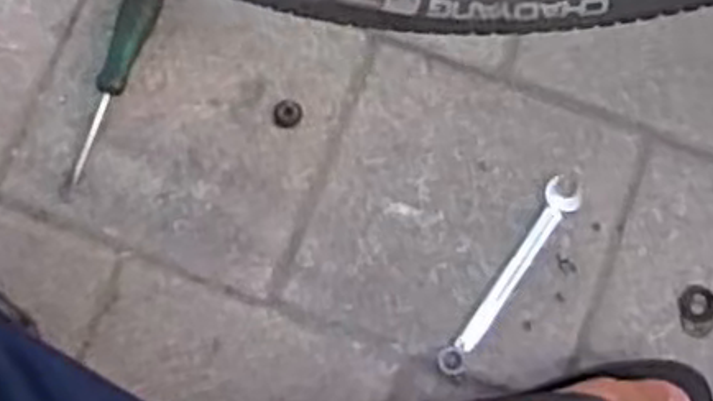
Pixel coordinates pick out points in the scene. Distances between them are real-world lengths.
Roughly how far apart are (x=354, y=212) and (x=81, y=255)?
0.741 feet

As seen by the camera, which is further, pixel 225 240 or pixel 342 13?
pixel 225 240

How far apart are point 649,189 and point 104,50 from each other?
1.559ft

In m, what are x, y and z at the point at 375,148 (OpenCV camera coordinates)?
(0.016, -0.043, 0.928)

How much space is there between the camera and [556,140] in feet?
3.060

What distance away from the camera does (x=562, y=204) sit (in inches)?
36.53

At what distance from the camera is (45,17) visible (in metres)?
0.949

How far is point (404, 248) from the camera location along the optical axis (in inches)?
36.14

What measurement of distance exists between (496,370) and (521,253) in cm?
9.6

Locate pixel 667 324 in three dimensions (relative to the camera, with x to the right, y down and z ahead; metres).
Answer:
(0.253, 0.100, 0.915)

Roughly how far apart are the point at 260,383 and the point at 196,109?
0.760 ft

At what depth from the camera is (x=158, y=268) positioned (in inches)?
36.20

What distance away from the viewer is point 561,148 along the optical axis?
933 millimetres

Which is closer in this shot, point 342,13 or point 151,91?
point 342,13

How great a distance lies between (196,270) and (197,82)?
0.157 m

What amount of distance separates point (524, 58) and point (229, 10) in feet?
0.837

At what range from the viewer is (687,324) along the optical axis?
0.917 m

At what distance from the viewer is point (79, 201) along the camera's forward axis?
0.923 metres

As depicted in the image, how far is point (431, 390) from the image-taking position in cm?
90.4

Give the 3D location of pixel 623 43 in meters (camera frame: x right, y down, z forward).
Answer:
(0.228, -0.134, 0.941)
